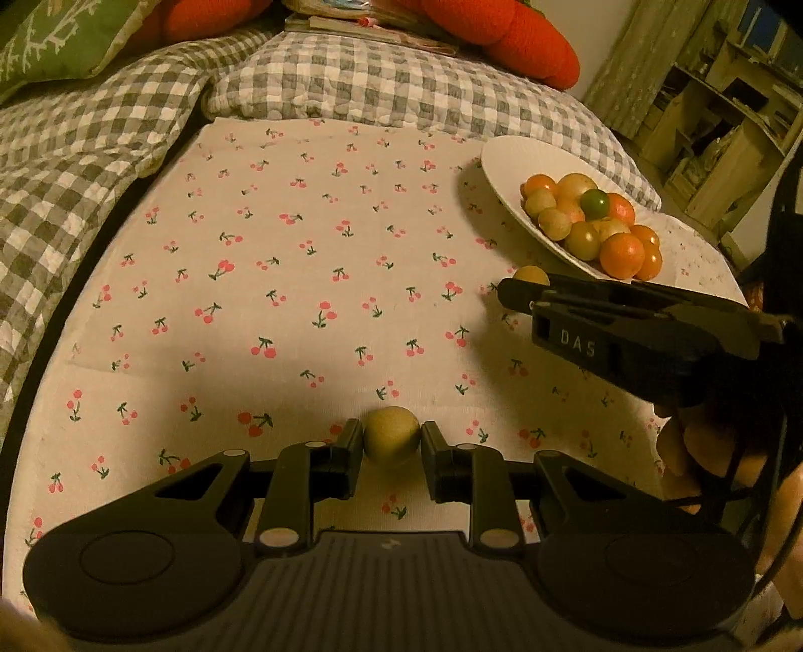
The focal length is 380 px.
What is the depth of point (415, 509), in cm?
17.0
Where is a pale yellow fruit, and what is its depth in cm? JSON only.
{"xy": [392, 434], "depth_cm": 14.7}
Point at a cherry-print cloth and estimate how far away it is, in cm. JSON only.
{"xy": [281, 301], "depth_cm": 21.9}
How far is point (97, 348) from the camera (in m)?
0.175
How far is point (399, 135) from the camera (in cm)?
34.3
